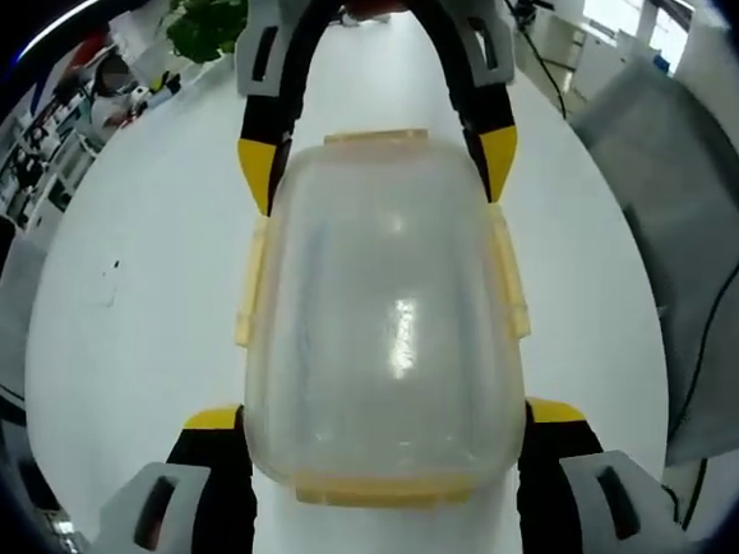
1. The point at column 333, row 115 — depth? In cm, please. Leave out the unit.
27.6
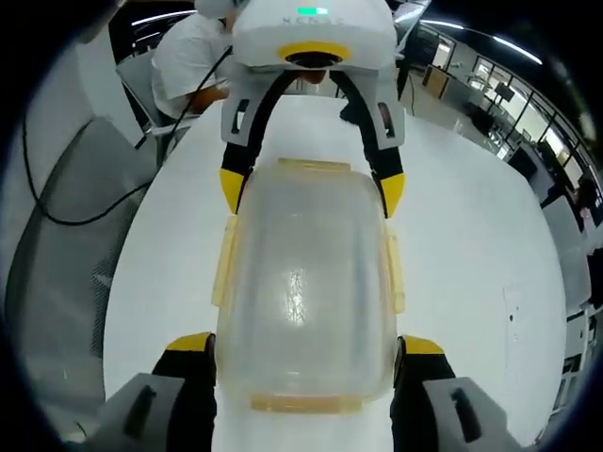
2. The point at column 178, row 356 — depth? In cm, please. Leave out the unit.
6.8
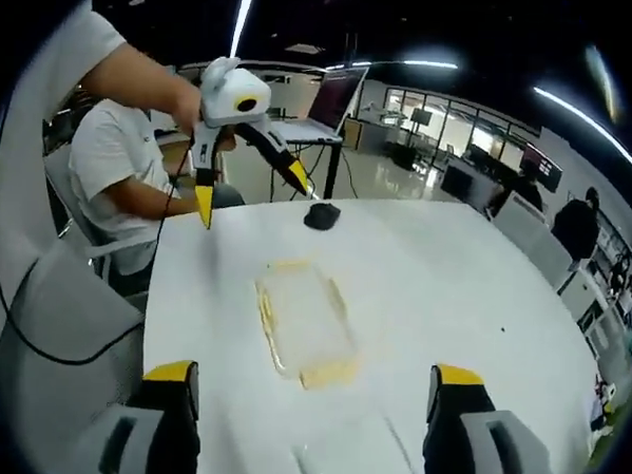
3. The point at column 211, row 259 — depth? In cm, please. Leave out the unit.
34.7
